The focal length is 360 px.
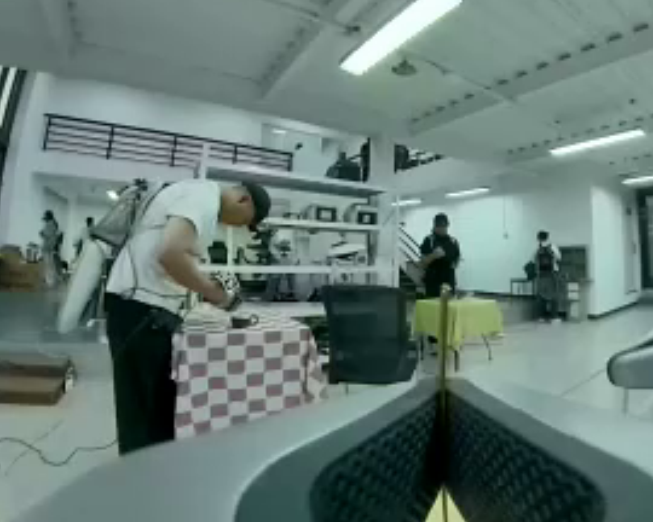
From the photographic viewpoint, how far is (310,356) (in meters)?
1.95

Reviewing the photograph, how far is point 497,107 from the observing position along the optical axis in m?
3.43

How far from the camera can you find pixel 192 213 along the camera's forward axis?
1661 mm

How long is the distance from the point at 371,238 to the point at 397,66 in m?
2.27

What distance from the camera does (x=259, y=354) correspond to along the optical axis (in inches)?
73.60

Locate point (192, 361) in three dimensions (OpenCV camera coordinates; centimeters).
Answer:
(-62.9, 46.6, 174.6)

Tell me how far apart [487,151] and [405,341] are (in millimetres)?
4161

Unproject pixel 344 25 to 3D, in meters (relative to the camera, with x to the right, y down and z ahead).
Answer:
(0.048, -1.660, 2.302)

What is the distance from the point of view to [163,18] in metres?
2.68

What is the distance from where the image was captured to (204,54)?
10.801 ft

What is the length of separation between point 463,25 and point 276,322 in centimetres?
257.0

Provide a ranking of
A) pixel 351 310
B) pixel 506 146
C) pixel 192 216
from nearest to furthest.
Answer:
1. pixel 192 216
2. pixel 351 310
3. pixel 506 146

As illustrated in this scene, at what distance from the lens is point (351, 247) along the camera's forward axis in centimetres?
378.9

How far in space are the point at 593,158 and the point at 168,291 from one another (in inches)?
222.23

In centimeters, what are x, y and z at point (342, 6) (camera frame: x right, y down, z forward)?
(1.7, -170.0, 213.5)

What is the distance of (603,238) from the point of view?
14.763 ft

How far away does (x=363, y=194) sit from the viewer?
4181 millimetres

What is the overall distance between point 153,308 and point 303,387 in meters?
0.83

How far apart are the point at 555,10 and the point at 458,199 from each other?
14.233 feet

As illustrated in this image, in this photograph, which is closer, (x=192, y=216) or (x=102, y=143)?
(x=192, y=216)

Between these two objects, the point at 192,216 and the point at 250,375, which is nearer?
the point at 192,216

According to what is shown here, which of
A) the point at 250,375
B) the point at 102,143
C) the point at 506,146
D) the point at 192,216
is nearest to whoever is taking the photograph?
the point at 192,216
